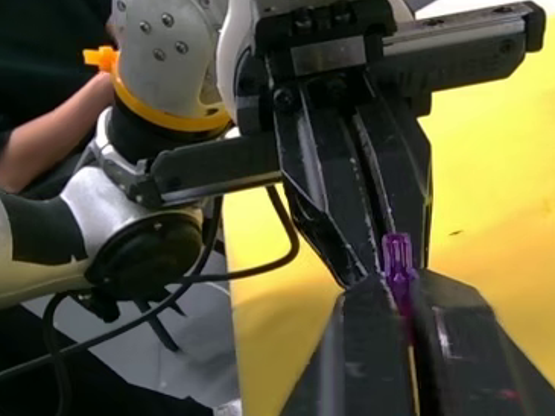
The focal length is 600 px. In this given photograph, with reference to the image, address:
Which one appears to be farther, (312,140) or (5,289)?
(5,289)

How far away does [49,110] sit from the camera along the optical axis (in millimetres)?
1005

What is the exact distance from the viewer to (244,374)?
38.3 cm

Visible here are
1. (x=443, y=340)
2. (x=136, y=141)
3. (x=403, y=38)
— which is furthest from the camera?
(x=136, y=141)

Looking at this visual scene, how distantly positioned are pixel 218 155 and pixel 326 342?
10.0cm

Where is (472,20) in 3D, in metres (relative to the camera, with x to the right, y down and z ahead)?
(0.054, -0.052, 0.161)

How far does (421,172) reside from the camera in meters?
0.12

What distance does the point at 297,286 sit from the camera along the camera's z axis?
0.41m

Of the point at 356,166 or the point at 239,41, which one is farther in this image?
the point at 239,41

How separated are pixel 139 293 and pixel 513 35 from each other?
25.2 centimetres

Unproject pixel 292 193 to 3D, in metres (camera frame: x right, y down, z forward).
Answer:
(0.004, -0.003, 0.135)

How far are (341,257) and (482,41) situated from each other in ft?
0.28

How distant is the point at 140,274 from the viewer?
335 mm

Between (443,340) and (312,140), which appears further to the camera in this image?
(312,140)

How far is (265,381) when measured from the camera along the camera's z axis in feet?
1.21

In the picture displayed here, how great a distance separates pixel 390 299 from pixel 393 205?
0.04m

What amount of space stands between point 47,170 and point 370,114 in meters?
0.91

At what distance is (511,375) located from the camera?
6.4 cm

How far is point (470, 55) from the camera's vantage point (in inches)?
6.35

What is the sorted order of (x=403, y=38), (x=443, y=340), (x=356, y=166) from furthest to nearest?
(x=403, y=38), (x=356, y=166), (x=443, y=340)

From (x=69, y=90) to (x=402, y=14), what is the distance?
92.5 centimetres

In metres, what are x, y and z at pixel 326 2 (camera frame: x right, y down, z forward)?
(0.013, -0.053, 0.154)

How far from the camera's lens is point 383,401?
0.06 metres
